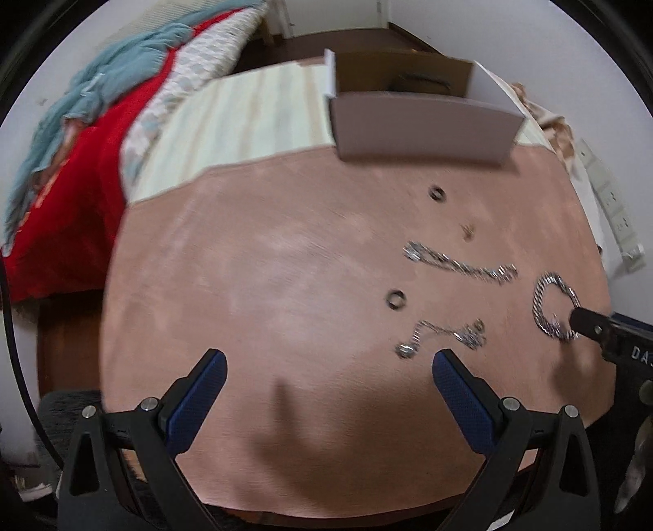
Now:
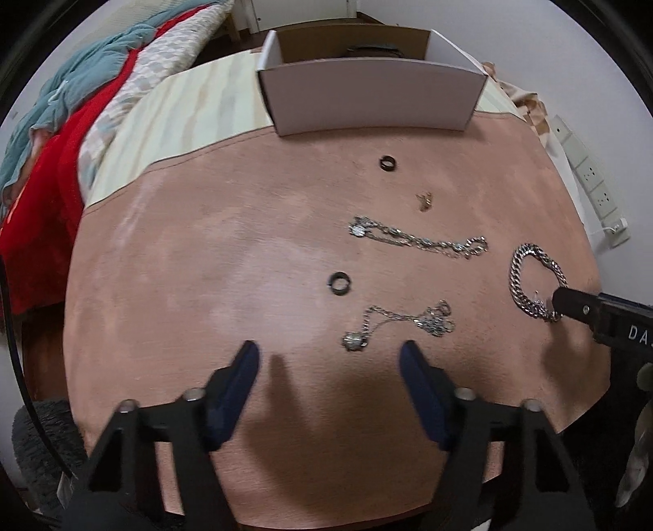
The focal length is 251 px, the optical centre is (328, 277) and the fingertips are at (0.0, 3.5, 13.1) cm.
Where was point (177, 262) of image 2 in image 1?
[238, 268]
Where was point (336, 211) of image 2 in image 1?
[392, 234]
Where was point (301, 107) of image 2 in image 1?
[363, 135]
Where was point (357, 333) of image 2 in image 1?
[409, 343]
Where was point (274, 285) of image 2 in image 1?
[337, 297]
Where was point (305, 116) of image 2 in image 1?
[366, 143]
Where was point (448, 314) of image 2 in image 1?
[482, 330]
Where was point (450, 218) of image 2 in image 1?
[487, 247]
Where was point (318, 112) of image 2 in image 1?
[378, 141]
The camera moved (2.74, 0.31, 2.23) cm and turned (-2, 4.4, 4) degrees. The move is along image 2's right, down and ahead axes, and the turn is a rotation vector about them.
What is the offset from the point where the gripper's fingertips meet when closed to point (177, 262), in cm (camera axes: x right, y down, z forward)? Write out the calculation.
Same point in image 1: (238, 268)
Lens distortion: too large to triangulate
Depth ≈ 16.3 cm
Right of the camera ≈ -11.3 cm
Down from the camera ≈ -1.2 cm
Offset = (right, down, depth) − fingertips = (-11.3, -1.2, 16.3) − (0.0, 3.5, 13.1) = (-11.3, -4.7, 3.2) cm
Would closing now pinch that exact spot? no
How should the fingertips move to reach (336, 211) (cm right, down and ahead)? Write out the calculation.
Same point in image 1: (392, 234)
Lens distortion: too large to triangulate
Depth ≈ 16.7 cm
Right of the camera = (x − centre x) × depth ÷ focal length = (336 − 328) × 16.7 ÷ 251 = 0.5 cm
Down from the camera = (y − centre y) × depth ÷ focal length = (211 − 277) × 16.7 ÷ 251 = -4.4 cm
Offset = (right, down, depth) − fingertips = (0.5, -4.4, 16.7) − (0.0, 3.5, 13.1) = (0.5, -7.9, 3.6) cm
Would closing now pinch that exact spot? no
